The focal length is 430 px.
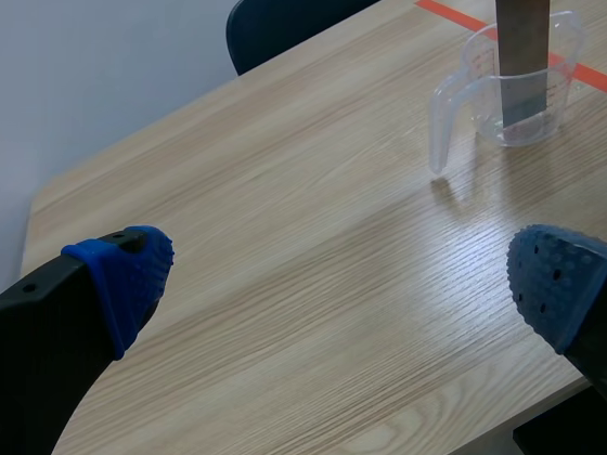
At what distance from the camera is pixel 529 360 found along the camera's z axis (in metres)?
0.275

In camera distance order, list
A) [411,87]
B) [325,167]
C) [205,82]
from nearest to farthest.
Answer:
[325,167], [411,87], [205,82]

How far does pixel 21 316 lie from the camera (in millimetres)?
70

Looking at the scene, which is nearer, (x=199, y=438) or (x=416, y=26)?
(x=199, y=438)

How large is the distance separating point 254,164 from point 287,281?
18.3 cm

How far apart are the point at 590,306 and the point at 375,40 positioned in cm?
59.1

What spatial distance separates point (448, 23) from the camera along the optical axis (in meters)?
0.566

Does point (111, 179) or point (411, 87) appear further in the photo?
point (111, 179)

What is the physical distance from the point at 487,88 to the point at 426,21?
30.3 centimetres

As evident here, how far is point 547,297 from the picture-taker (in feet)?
0.307

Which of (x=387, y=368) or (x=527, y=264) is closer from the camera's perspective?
(x=527, y=264)

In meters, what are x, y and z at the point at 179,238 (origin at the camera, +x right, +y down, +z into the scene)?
(-0.136, 0.013, 0.468)

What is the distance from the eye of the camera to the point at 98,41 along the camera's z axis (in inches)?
26.50

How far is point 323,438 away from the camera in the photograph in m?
0.287

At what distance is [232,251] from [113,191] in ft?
0.819

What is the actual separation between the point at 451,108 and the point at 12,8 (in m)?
0.614

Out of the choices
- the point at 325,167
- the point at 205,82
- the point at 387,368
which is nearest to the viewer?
the point at 387,368

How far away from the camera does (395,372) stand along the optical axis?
299 mm

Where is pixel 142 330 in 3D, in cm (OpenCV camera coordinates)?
(-15.1, 9.7, 39.9)

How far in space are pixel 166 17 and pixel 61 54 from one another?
172 mm

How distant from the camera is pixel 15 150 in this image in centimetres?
61.9

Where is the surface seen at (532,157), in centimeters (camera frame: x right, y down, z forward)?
(20.6, -6.3, 37.8)

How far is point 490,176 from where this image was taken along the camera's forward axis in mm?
380
